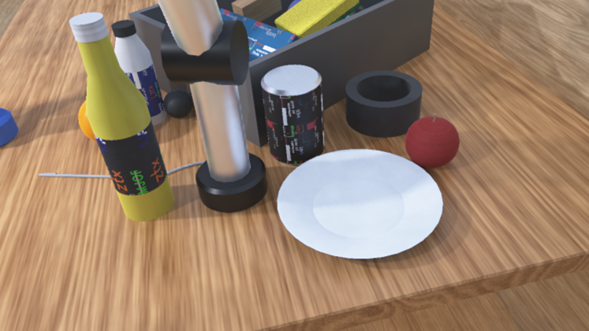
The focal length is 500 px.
- Range to the bottle at x=121, y=124, in inches? Round it.
= 20
- Range to the sponge at x=319, y=9, in inches? Round it.
= 29
- Range to the block at x=259, y=3, in inches? Round it.
= 33
- Range to point x=407, y=41, in inches? Round it.
= 33
